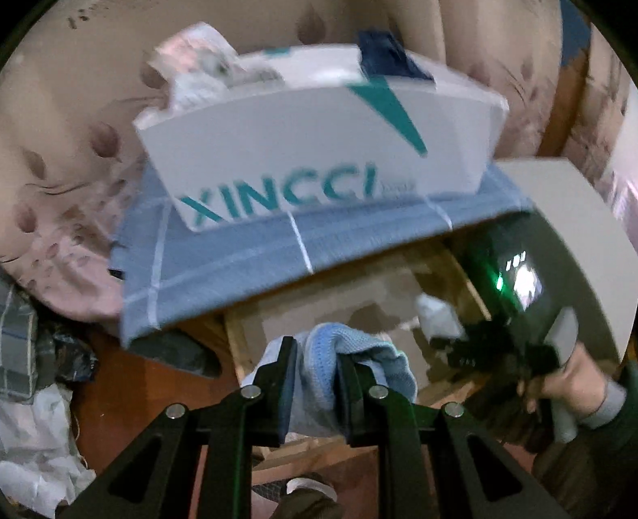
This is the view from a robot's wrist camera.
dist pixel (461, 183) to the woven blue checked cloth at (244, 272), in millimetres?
About 213 millimetres.
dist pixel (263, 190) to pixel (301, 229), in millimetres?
About 44 millimetres.
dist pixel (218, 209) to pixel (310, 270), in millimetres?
About 95 millimetres.
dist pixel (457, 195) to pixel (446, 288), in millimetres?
About 230 millimetres.
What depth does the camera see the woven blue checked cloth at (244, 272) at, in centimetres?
Roughly 17.1 centimetres from the viewpoint.
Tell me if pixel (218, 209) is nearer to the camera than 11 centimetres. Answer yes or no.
no
